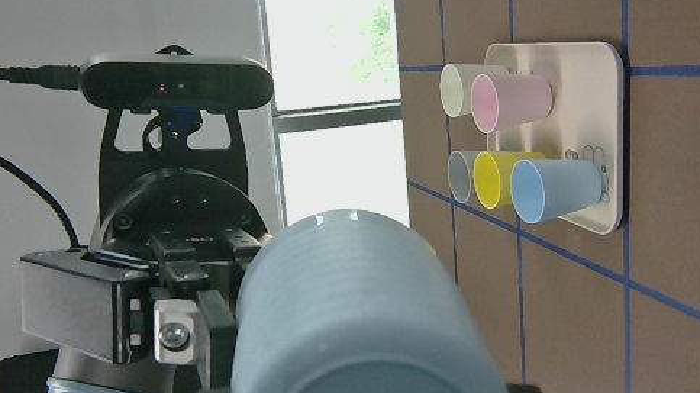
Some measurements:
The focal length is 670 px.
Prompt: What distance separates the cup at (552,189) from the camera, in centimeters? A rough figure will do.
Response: 76 cm.

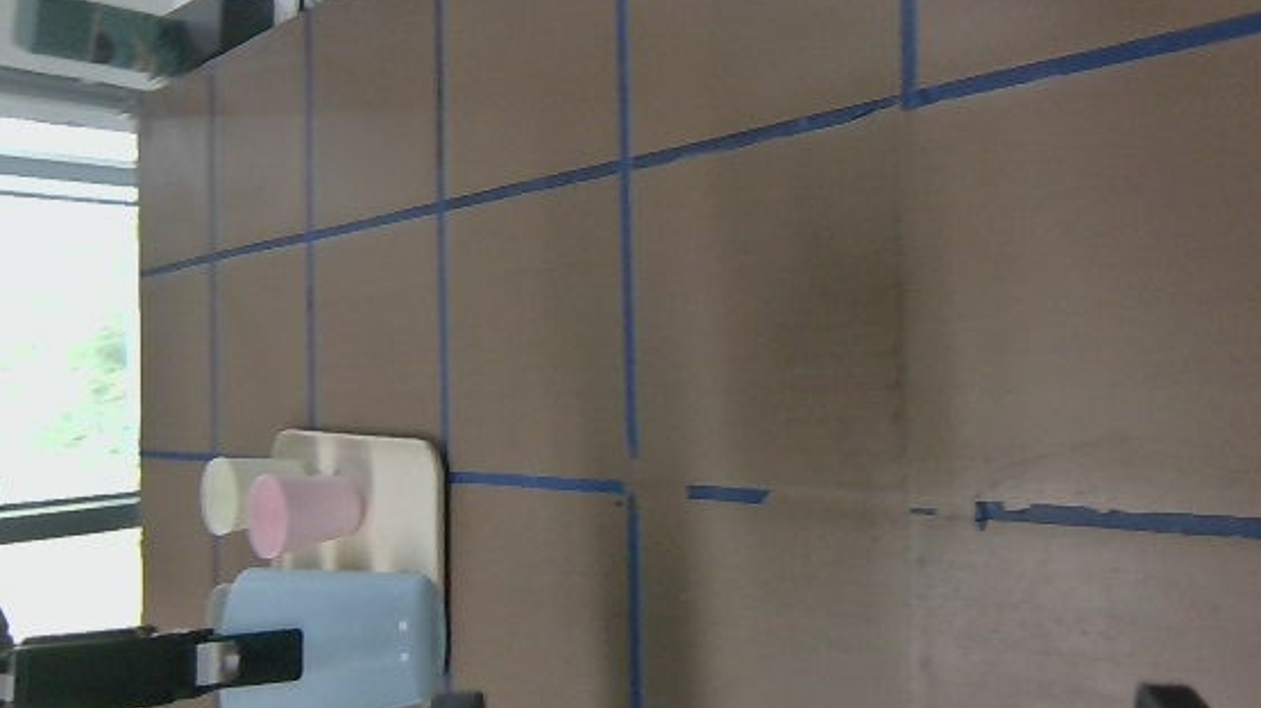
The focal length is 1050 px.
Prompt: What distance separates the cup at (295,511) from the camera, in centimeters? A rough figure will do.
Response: 96 cm.

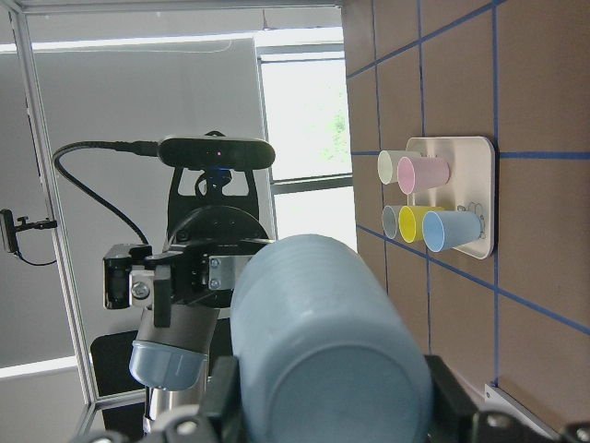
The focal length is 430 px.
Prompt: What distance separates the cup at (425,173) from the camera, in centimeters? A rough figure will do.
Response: 84 cm.

